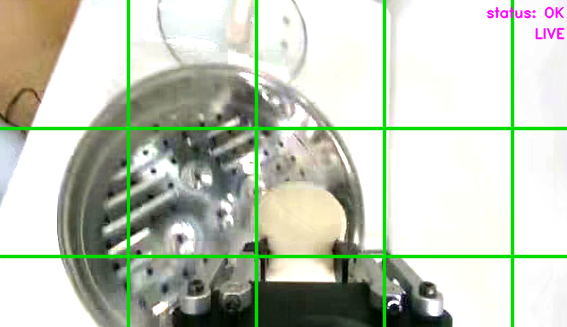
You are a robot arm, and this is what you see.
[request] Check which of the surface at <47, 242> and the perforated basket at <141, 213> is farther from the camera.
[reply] the surface at <47, 242>
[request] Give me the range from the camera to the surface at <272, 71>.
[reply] 654 mm
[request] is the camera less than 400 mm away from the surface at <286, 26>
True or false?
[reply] false
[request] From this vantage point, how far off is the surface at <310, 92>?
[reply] 675 mm
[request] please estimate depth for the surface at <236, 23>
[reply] 601 mm
